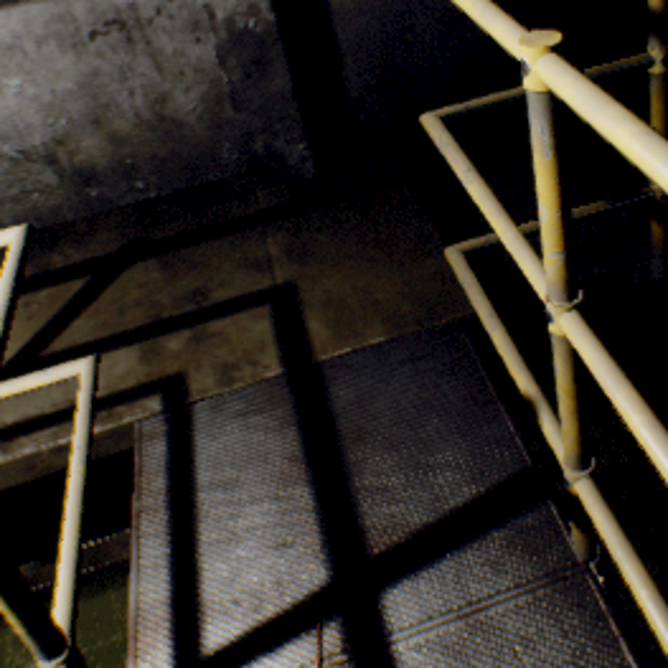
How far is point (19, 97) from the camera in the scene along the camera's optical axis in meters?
3.32

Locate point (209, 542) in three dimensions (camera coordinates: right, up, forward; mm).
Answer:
(-303, -511, 2244)

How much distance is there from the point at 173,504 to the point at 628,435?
1.79 meters

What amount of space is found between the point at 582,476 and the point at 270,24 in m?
2.17

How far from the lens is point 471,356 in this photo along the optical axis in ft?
8.22

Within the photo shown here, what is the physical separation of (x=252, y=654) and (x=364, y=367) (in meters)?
0.89

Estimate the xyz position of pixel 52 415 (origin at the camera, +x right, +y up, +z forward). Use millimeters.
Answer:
(-868, -230, 2743)

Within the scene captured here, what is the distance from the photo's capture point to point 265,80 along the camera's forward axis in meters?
3.22

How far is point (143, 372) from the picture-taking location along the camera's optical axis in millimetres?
2798

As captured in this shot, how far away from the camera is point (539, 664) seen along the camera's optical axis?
1.80 meters

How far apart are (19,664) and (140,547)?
1.19 metres

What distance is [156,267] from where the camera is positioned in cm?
326

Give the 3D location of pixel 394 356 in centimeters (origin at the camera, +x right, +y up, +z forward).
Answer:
(20, -6, 259)

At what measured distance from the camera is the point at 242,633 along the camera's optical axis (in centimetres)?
203

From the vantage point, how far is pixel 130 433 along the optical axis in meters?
2.67

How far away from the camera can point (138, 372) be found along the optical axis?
9.20 feet

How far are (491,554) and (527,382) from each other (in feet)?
1.35

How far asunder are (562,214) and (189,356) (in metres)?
1.73
